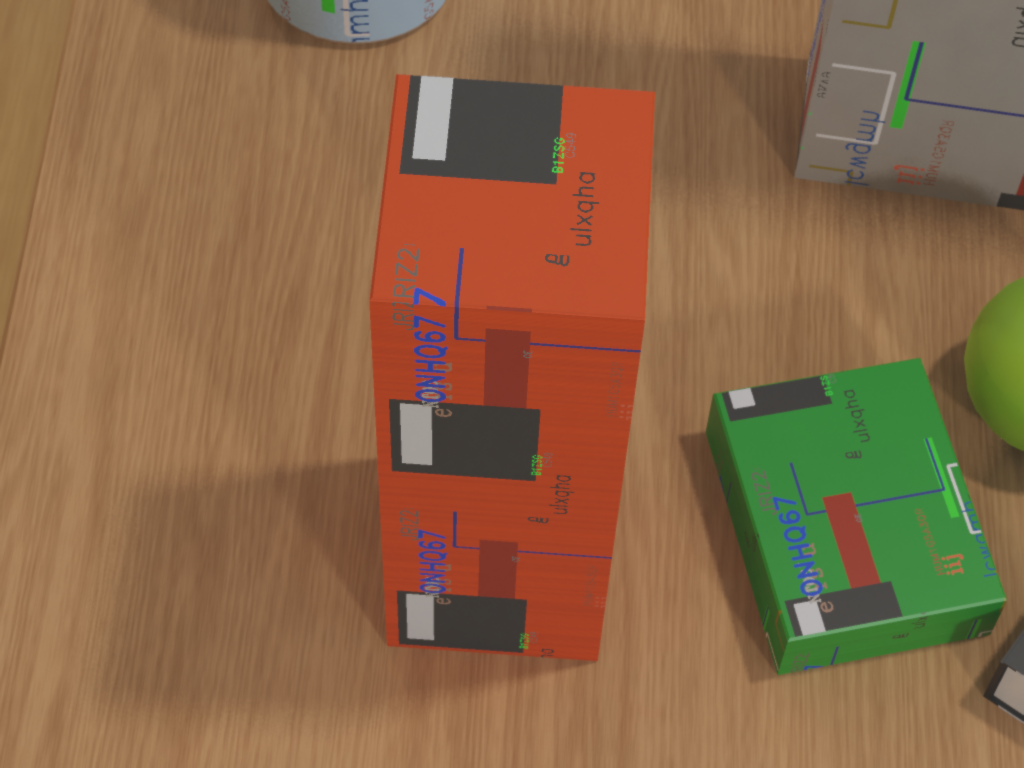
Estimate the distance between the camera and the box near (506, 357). 566 mm
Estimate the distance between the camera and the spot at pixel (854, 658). 718 mm
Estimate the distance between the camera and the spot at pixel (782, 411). 735 mm
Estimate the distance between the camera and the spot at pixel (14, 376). 766 mm
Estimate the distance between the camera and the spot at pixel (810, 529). 714 mm
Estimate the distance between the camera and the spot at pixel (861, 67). 759 mm
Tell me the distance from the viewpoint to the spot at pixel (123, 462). 750 mm
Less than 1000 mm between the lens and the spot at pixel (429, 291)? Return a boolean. True
